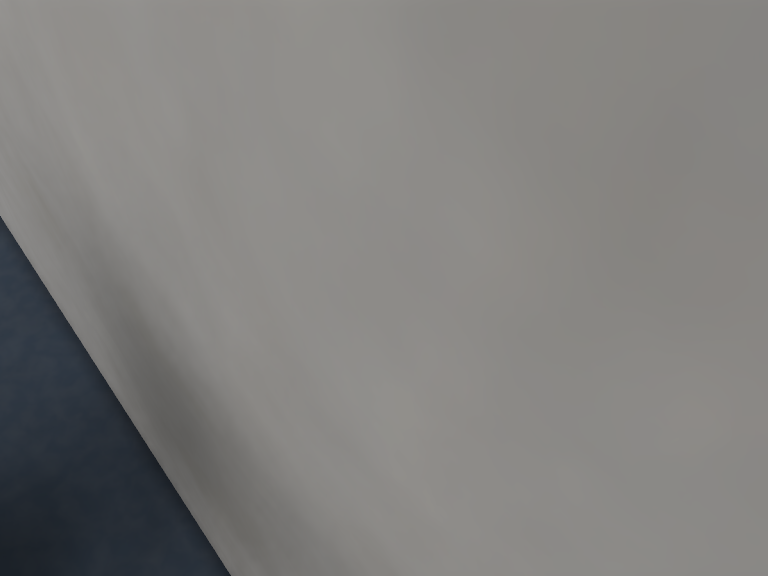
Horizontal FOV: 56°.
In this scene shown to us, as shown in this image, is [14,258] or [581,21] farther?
[14,258]

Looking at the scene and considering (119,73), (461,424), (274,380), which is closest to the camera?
(461,424)

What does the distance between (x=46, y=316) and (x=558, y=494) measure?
6.034 feet

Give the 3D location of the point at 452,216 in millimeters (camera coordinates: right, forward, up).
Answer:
(32, 337, 33)

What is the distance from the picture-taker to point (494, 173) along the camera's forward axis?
11.80 inches

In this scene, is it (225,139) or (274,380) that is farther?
(274,380)

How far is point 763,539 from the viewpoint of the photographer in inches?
10.79

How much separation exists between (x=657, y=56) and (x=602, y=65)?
0.021m

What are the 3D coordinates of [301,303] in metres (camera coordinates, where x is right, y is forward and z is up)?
(-0.062, 0.538, -0.012)

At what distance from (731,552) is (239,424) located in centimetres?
67.4

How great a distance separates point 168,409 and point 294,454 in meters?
0.593

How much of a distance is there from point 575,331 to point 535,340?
1.11 inches

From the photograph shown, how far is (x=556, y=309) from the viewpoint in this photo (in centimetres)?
30.8

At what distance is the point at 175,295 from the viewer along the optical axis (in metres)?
0.838

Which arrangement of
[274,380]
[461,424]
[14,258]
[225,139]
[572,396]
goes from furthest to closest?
[14,258]
[274,380]
[225,139]
[461,424]
[572,396]

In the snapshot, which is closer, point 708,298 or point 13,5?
point 708,298

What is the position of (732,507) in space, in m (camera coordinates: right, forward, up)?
(0.135, 0.279, -0.085)

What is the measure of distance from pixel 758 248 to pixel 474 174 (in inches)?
4.86

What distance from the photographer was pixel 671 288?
254 mm

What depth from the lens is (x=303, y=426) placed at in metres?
0.676

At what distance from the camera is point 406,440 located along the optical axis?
500 millimetres

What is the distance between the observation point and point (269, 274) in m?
0.563

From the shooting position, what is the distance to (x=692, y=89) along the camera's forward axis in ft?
0.699
